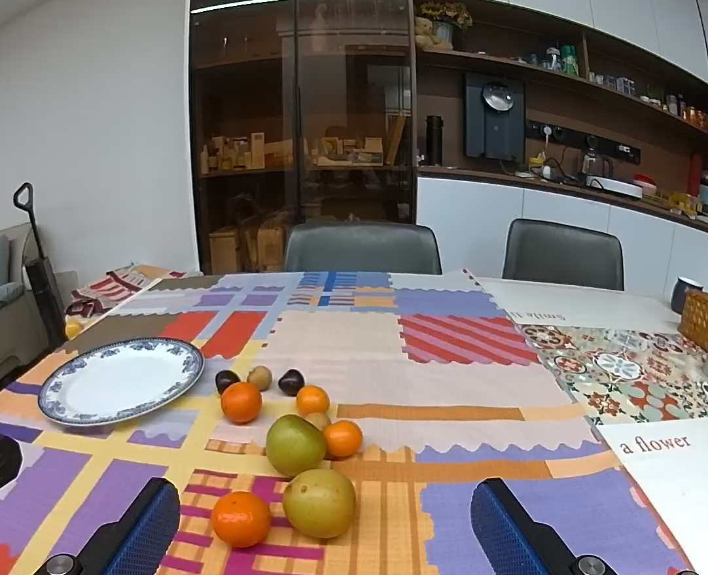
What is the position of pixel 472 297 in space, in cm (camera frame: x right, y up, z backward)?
(22.9, -1.5, -75.8)

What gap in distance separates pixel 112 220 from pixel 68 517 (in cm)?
194.8

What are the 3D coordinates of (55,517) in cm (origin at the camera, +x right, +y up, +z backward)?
(-24.0, -17.1, -21.7)

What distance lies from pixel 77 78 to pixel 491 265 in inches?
87.34

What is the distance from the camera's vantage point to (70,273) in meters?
1.86

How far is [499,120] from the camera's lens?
1597 millimetres

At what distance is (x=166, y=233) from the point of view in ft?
6.00

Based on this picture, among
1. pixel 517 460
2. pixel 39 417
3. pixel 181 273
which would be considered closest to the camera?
pixel 517 460

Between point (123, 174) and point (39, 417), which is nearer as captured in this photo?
point (39, 417)

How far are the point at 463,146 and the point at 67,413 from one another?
1740 mm

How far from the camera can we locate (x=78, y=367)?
1.457ft

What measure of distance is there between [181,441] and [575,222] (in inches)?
58.69

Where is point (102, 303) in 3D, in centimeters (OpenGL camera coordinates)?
(-101.0, -2.5, -141.0)

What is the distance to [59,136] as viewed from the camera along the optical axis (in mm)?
1655

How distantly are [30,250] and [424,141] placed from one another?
2.07 meters

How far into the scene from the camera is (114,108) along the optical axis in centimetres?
164.2

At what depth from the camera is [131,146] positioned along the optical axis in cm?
169.9

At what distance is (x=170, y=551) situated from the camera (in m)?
0.21

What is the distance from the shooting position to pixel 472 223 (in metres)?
1.38

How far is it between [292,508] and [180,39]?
6.821 feet

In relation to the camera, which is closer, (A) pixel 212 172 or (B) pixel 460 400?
(B) pixel 460 400

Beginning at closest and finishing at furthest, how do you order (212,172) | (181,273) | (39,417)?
(39,417) < (212,172) < (181,273)
